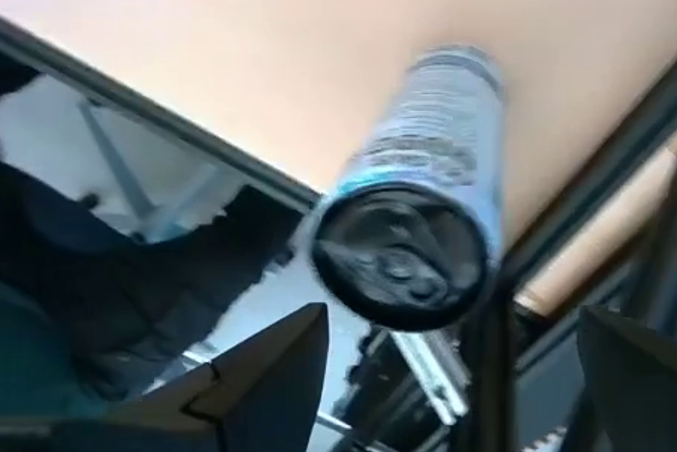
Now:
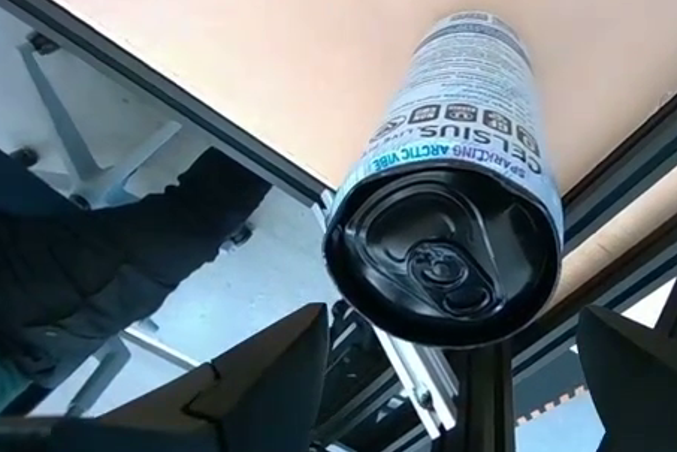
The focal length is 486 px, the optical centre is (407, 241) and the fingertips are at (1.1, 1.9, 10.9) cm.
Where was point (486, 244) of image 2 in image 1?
[435, 246]
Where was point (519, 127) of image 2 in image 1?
[458, 148]
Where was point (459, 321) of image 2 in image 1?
[421, 308]
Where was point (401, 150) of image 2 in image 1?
[358, 177]
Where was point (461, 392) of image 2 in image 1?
[472, 383]
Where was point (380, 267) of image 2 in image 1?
[353, 268]
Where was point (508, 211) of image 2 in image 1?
[446, 217]
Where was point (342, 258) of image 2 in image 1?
[326, 262]
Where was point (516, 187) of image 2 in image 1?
[443, 199]
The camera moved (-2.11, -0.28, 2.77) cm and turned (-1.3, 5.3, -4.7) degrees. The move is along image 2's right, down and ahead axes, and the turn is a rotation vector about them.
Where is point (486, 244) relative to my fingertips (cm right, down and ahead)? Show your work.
Same point in image 1: (435, 246)
Lens distortion: small
Without the rotation = (435, 246) rotated by (1.3, -5.3, 4.7) degrees = (390, 235)
Disparity in x = 390 - 486 = -96 px
Pixels from centre = 390 - 407 = -17 px
Depth = (focal length × move right - pixels from centre × move ahead) / disparity = (486 × (-2.11) - (-17) × 2.77) / (-96) = (-1025.46 - (-47.09)) / (-96) = -978.37 / (-96) = 10.2 cm
Right of the camera = (x - centre x) × depth / focal length = (486 - 407) × 10.2 / 486 = 1.7 cm
Down from the camera = (y - centre y) × depth / focal length = (244 - 241) × 10.2 / 486 = 0.1 cm
Offset = (right, down, depth) - fingertips = (1.7, 0.1, 10.2) - (1.1, 1.9, 10.9) = (0.6, -1.8, -0.7) cm
Between the fingers? no
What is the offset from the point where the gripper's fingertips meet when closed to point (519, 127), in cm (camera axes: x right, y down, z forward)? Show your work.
Same point in image 1: (458, 148)
Lens distortion: small
Without the rotation = (458, 148) rotated by (1.3, -5.3, 4.7) degrees = (421, 140)
Disparity in x = 421 - 519 = -98 px
Pixels from centre = 421 - 407 = 14 px
Depth = (focal length × move right - pixels from centre × move ahead) / disparity = (486 × (-2.11) - 14 × 2.77) / (-98) = (-1025.46 - 38.78) / (-98) = -1064.24 / (-98) = 10.9 cm
Right of the camera = (x - centre x) × depth / focal length = (519 - 407) × 10.9 / 486 = 2.5 cm
Down from the camera = (y - centre y) × depth / focal length = (127 - 241) × 10.9 / 486 = -2.6 cm
Offset = (right, down, depth) - fingertips = (2.5, -2.6, 10.9) - (1.1, 1.9, 10.9) = (1.4, -4.5, 0.0) cm
Between the fingers? no
